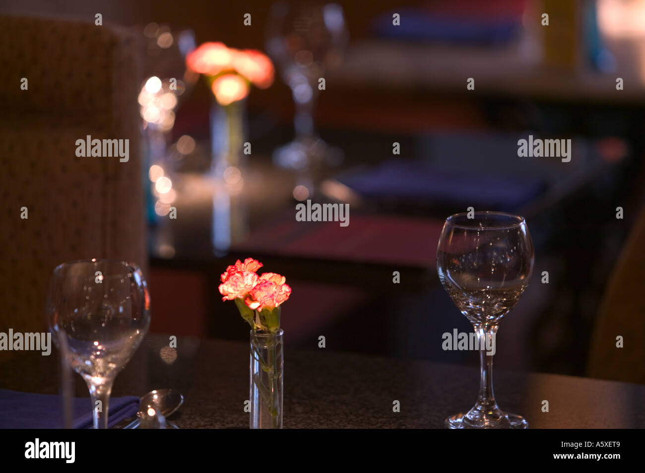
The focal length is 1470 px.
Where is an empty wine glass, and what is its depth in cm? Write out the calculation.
Location: (485, 293)
Opposite edges: (485, 212), (485, 427)
Size in the image = 427 − 212 = 215 px
True size ≈ 17.6 cm
Distance from the camera = focal length × true size ÷ size in the image = 1470 × 17.6 ÷ 215 = 120.3 cm
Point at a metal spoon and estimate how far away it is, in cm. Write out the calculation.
Location: (155, 401)
Opposite edges: (111, 427), (180, 393)
Size in the image = √((180 − 111)² + (427 − 393)²) = 77 px
True size ≈ 6.6 cm
Distance from the camera = focal length × true size ÷ size in the image = 1470 × 6.6 ÷ 77 = 126.0 cm
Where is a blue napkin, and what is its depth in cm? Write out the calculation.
Location: (444, 185)
Opposite edges: (338, 178), (541, 191)
Size in the image = √((541 − 338)² + (191 − 178)²) = 203 px
True size ≈ 27.7 cm
Distance from the camera = focal length × true size ÷ size in the image = 1470 × 27.7 ÷ 203 = 200.6 cm
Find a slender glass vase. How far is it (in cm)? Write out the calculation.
Location: (266, 380)
Opposite edges: (266, 332), (266, 428)
Size in the image = 428 − 332 = 96 px
True size ≈ 7.6 cm
Distance from the camera = focal length × true size ÷ size in the image = 1470 × 7.6 ÷ 96 = 116.4 cm
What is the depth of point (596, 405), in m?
1.272
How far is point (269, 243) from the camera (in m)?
1.783
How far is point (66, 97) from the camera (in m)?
1.657
